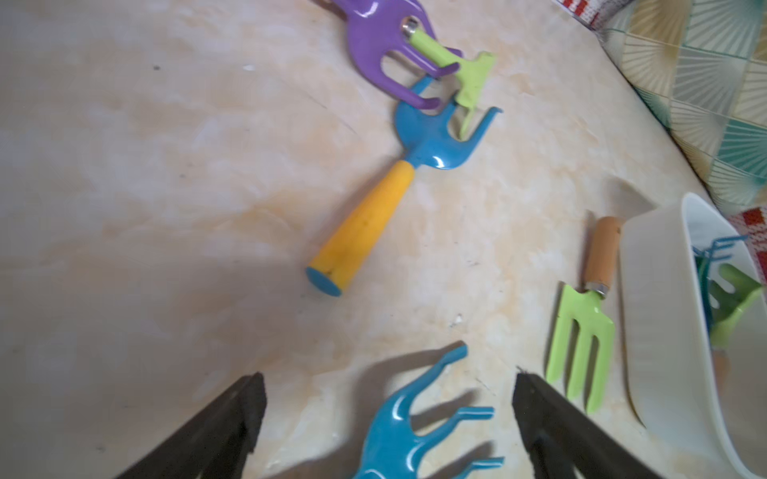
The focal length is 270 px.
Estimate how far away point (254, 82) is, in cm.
18.1
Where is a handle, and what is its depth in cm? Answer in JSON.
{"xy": [334, 266], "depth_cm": 15.0}
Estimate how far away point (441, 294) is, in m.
0.203
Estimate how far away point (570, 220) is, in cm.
29.7
